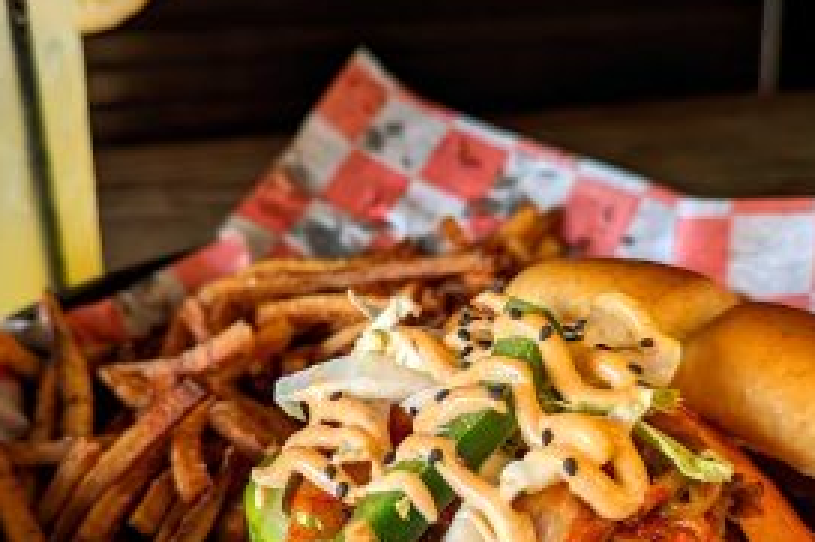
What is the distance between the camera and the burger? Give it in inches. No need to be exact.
Roughly 12in.
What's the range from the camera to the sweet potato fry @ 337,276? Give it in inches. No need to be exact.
Roughly 17in.
